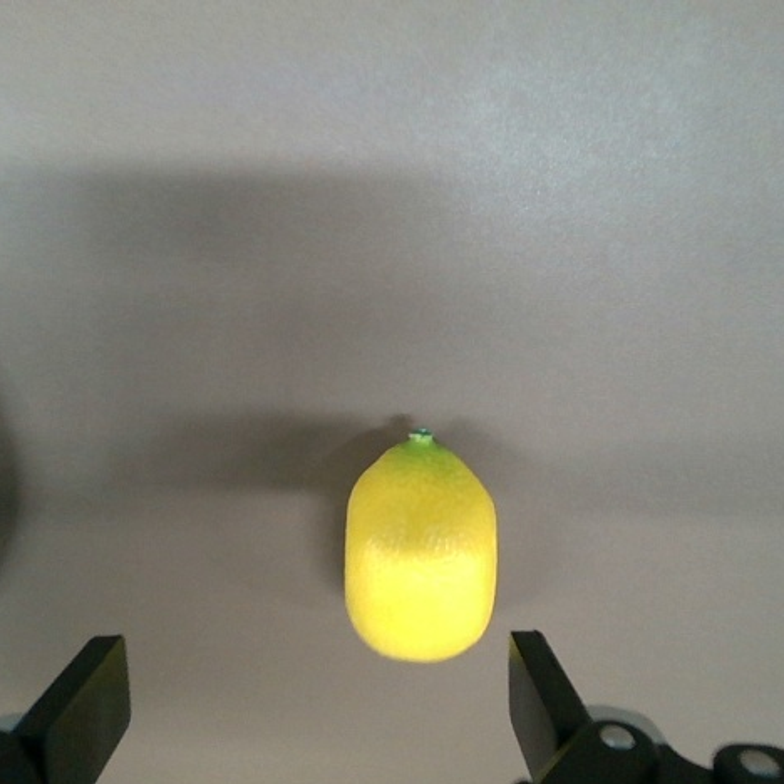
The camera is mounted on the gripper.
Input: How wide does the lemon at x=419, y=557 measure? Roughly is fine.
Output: Approximately 5 cm.
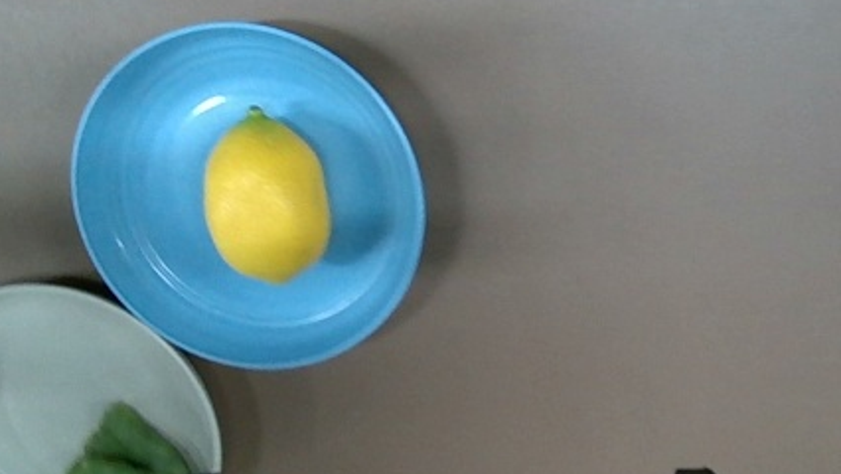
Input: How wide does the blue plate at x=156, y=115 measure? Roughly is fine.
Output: Approximately 20 cm.
